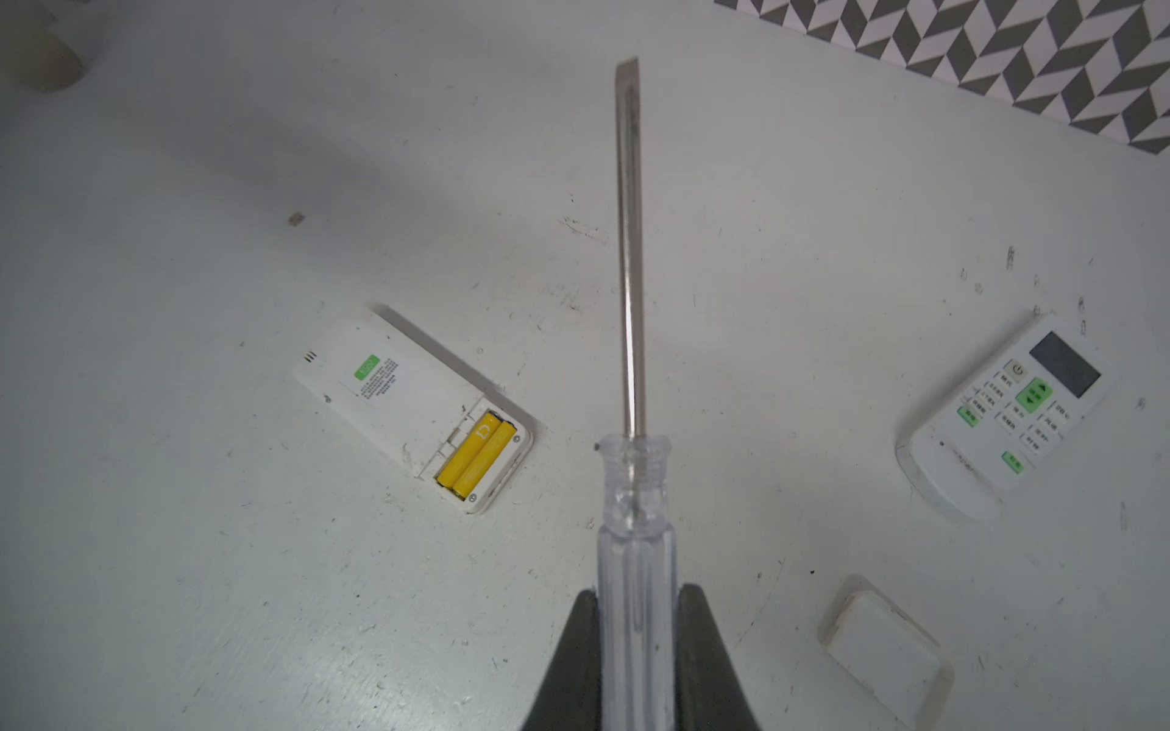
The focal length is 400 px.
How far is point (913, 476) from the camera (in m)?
0.23
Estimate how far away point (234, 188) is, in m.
0.30
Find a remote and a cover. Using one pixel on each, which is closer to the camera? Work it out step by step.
Remote: at (392, 385), depth ≈ 24.4 cm
Cover: at (879, 638), depth ≈ 20.5 cm
Depths: 20.5 < 24.4
Answer: cover
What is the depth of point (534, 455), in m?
0.23
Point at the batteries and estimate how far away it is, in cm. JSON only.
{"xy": [477, 455], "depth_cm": 22.4}
